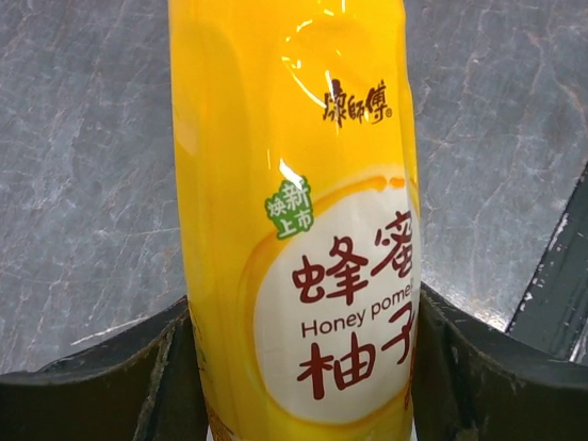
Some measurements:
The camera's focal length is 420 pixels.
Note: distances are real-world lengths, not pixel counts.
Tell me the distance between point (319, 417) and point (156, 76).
0.408 meters.
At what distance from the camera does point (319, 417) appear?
0.101 meters.
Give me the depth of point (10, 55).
0.434 meters.
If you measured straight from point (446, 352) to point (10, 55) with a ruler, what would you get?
0.503 meters.
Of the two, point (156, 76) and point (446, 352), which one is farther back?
Point (156, 76).
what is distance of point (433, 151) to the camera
0.413 meters.
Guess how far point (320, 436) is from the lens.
0.101 meters.
